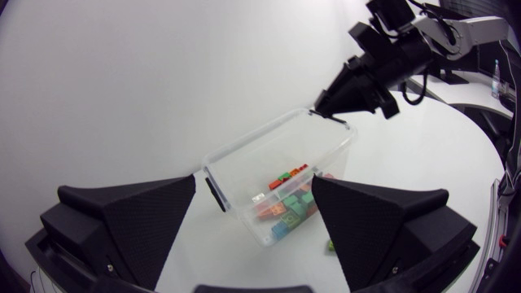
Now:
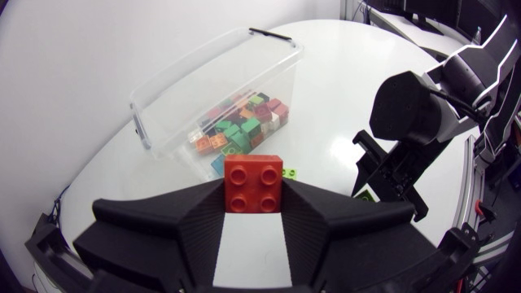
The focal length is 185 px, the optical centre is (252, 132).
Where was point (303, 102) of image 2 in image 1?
[350, 176]
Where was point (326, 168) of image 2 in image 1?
hidden
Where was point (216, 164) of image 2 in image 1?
[276, 229]
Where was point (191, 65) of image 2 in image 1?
[258, 139]
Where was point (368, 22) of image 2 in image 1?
[404, 89]
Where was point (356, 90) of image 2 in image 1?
[395, 162]
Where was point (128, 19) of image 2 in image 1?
[194, 82]
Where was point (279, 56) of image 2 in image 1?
[336, 139]
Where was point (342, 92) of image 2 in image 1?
[383, 165]
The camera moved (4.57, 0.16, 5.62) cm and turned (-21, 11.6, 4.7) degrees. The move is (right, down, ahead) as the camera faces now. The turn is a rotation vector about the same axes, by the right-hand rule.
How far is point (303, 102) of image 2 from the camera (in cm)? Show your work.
Same point in image 1: (350, 176)
Lens distortion: too large to triangulate
Depth by eye ≈ 43.5 cm
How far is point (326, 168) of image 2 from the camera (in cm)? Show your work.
Same point in image 1: hidden, so can't triangulate
Depth by eye ≈ 32.4 cm
